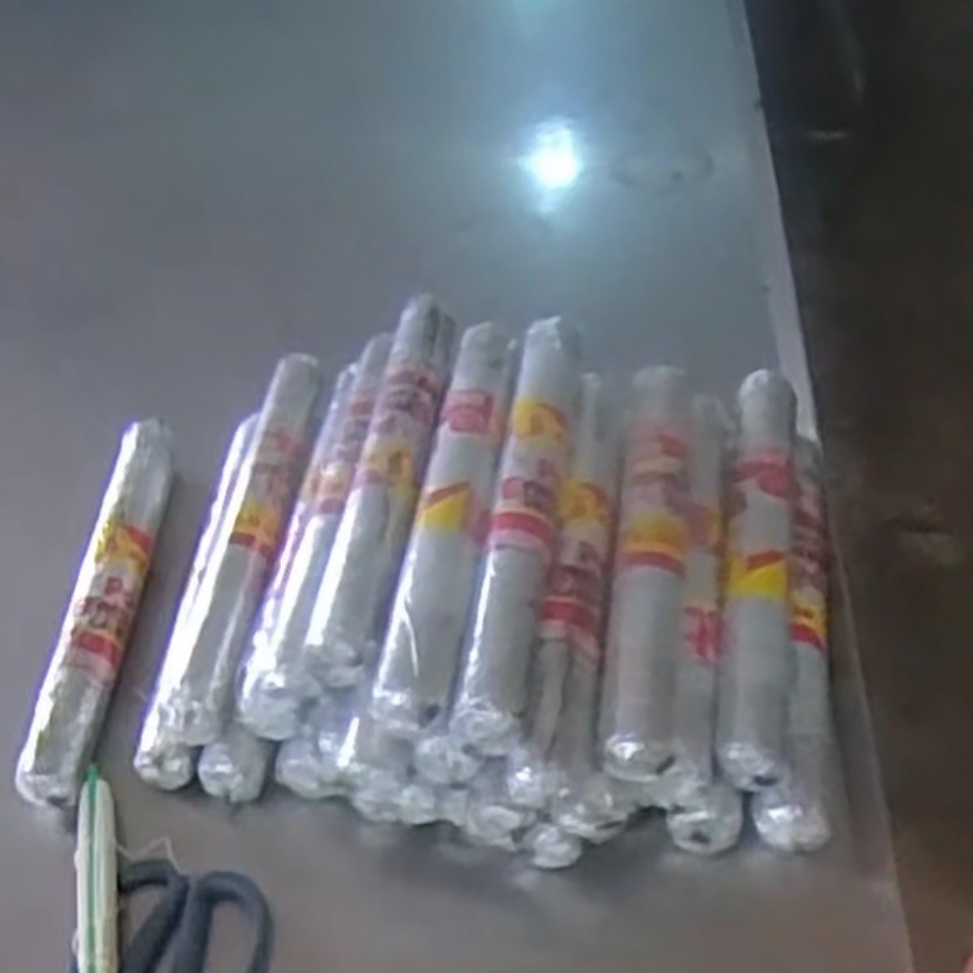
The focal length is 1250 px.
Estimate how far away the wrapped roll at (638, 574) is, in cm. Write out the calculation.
Edges: (661, 366), (633, 782)
Actual span ≈ 22.3 cm
Span in pixels = √((661 − 633)² + (782 − 366)²) = 417 px
Depth = focal length × actual span ÷ span in pixels = 1250 × 22.3 ÷ 417 = 66.8 cm
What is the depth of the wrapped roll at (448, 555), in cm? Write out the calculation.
Edges: (500, 327), (401, 737)
Actual span ≈ 22.4 cm
Span in pixels = √((500 − 401)² + (737 − 327)²) = 422 px
Depth = focal length × actual span ÷ span in pixels = 1250 × 22.4 ÷ 422 = 66.4 cm
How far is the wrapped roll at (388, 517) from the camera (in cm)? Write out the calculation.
Edges: (438, 303), (325, 687)
Actual span ≈ 22.4 cm
Span in pixels = √((438 − 325)² + (687 − 303)²) = 400 px
Depth = focal length × actual span ÷ span in pixels = 1250 × 22.4 ÷ 400 = 70.0 cm
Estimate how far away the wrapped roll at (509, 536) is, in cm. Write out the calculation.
Edges: (563, 319), (478, 753)
Actual span ≈ 23.3 cm
Span in pixels = √((563 − 478)² + (753 − 319)²) = 442 px
Depth = focal length × actual span ÷ span in pixels = 1250 × 23.3 ÷ 442 = 65.9 cm
